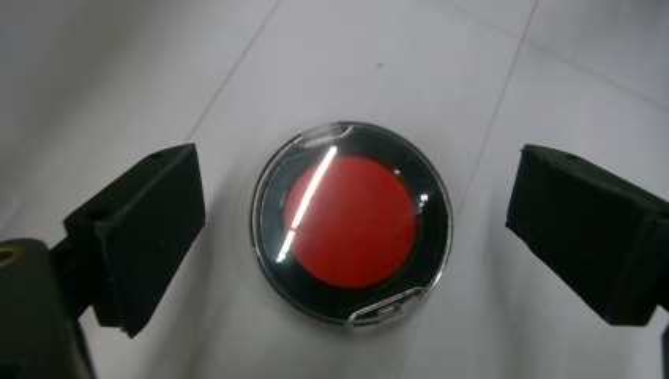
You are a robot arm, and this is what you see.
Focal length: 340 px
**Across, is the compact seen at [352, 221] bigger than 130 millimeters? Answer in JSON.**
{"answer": false}

